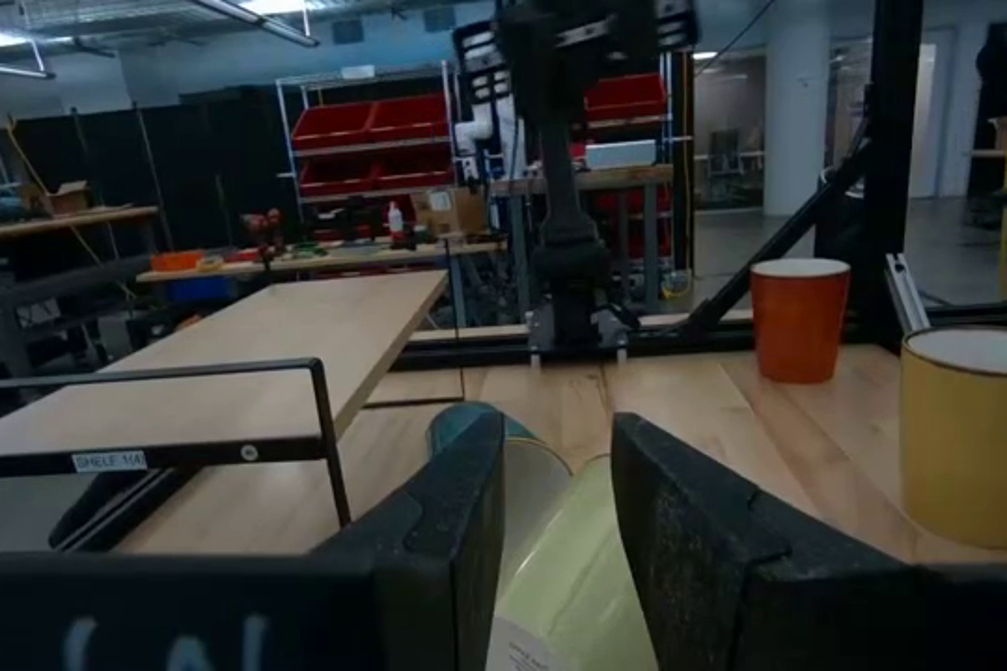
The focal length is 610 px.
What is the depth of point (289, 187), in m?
4.513
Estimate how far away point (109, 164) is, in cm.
429.9
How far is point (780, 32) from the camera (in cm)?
428.1
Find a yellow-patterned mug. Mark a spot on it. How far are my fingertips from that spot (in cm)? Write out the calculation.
Where the fingertips would meet: at (569, 446), depth ≈ 11.0 cm
Yellow-patterned mug: at (1000, 407), depth ≈ 33.5 cm
Ahead = object depth - fingertip depth = 33.5 - 11.0 = 22.5 cm
Right of the fingertips ≈ 26.3 cm
Down from the fingertips ≈ 1.8 cm
Straight-line distance = sqrt(ahead^2 + right^2 + down^2) = sqrt(22.5^2 + 26.3^2 + 1.8^2) = 34.7 cm
